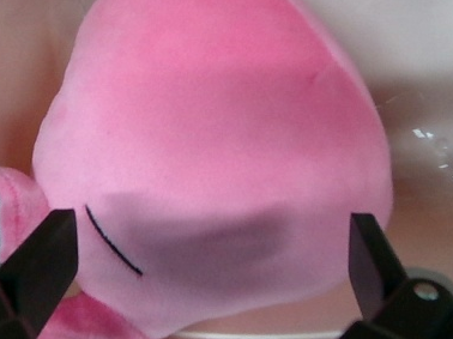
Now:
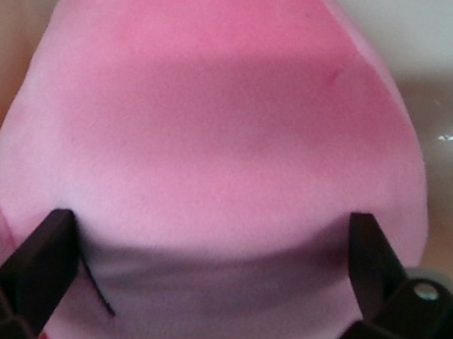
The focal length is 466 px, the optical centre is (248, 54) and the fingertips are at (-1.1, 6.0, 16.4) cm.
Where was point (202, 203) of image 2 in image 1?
[213, 180]
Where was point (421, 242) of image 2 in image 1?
[387, 215]
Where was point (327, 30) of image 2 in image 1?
[307, 41]
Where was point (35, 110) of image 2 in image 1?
[75, 110]
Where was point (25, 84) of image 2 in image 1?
[64, 88]
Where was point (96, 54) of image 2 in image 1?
[124, 65]
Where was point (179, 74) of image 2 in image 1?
[191, 80]
